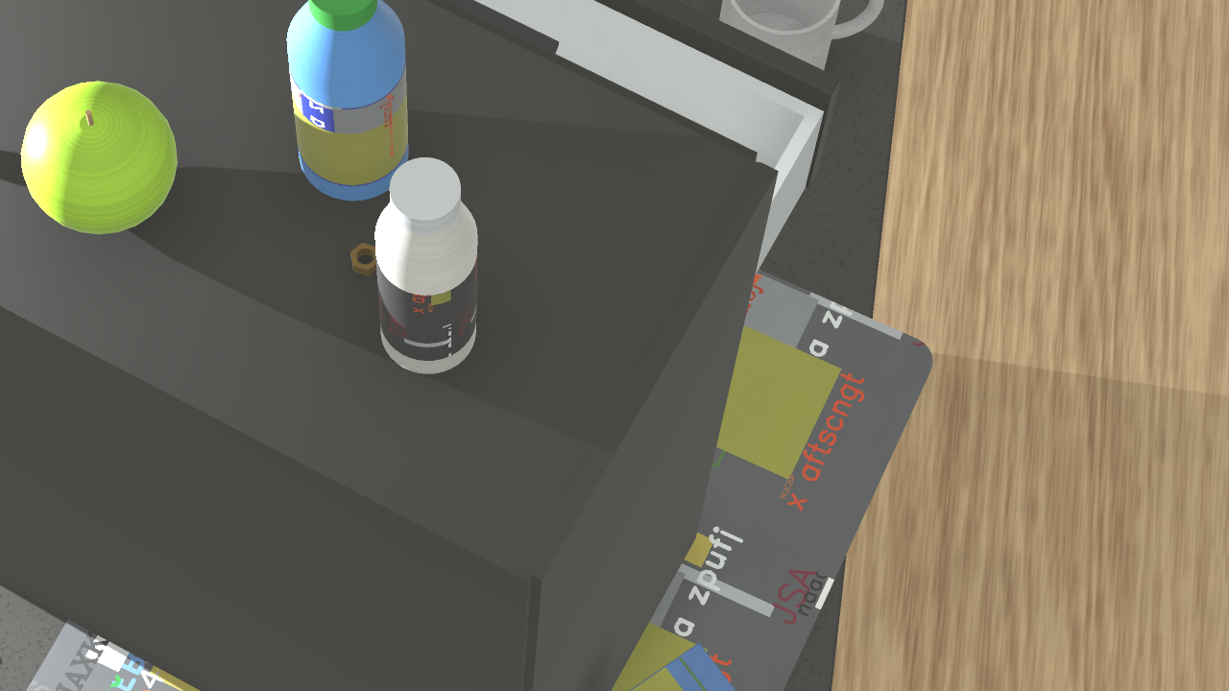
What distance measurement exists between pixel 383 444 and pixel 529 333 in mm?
88

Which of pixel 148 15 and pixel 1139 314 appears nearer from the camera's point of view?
pixel 148 15

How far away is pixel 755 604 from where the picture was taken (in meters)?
1.774

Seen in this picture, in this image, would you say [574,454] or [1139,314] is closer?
[574,454]

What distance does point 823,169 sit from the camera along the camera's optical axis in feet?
6.271

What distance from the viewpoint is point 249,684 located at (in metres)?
1.655

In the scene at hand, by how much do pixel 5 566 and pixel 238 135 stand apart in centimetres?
49.7

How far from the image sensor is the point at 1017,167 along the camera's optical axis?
8.689ft

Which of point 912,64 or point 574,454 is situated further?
point 912,64

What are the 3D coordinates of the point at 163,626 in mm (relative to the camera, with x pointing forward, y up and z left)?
(1638, -167, 269)

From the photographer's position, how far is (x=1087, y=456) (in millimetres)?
2527

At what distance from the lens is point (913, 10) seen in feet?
8.911

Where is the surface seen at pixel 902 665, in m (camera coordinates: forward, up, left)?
(2.434, -0.284, -0.255)

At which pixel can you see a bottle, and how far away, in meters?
(426, 269), 1.180 meters

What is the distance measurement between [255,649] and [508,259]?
0.381 metres

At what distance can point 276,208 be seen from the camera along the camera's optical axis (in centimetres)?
130.7

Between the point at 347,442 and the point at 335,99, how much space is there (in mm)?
159

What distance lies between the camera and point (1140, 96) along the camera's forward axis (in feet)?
8.821
